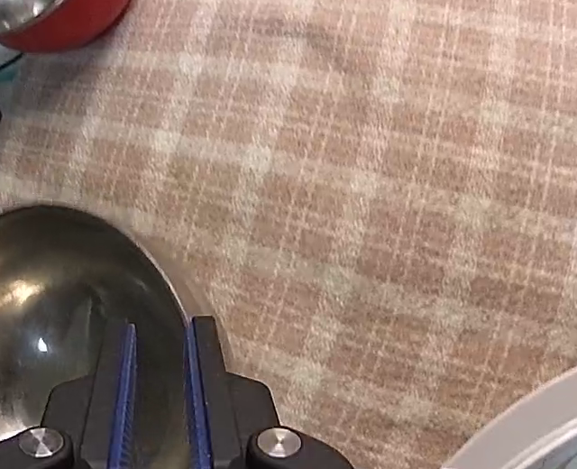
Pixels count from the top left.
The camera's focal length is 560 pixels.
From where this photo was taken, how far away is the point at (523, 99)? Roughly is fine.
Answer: 21 cm.
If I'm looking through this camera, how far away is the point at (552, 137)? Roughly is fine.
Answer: 20 cm.
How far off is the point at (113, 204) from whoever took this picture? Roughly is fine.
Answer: 26 cm.
